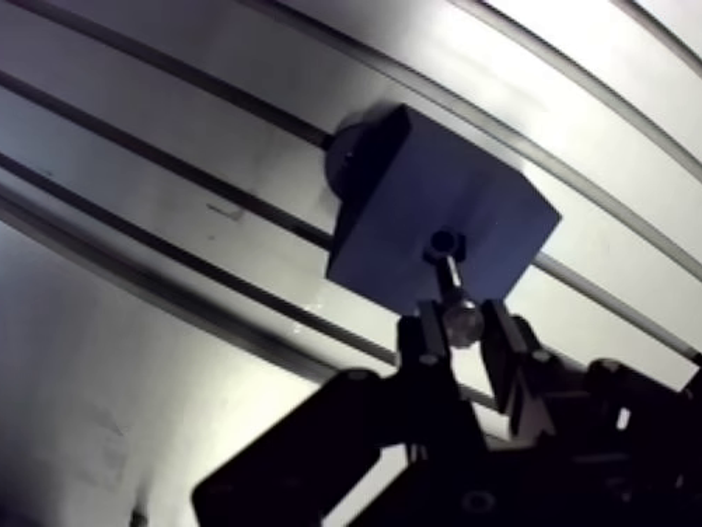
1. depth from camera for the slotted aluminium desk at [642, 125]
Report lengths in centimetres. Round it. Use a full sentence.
The slotted aluminium desk at [642, 125] appears at a camera distance of 27 centimetres.
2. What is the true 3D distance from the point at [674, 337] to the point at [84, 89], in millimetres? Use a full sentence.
The actual distance between the point at [674, 337] and the point at [84, 89] is close to 407 millimetres.
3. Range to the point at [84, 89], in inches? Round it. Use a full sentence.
The distance from the camera to the point at [84, 89] is 10 inches.
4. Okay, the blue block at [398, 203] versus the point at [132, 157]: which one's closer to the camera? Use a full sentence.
Between the blue block at [398, 203] and the point at [132, 157], the one more in the foreground is the blue block at [398, 203].
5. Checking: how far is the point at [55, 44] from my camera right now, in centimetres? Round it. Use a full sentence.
The camera is separated from the point at [55, 44] by 25 centimetres.
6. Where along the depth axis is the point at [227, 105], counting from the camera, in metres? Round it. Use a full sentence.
Relative to the camera, the point at [227, 105] sits at a depth of 0.27 metres.
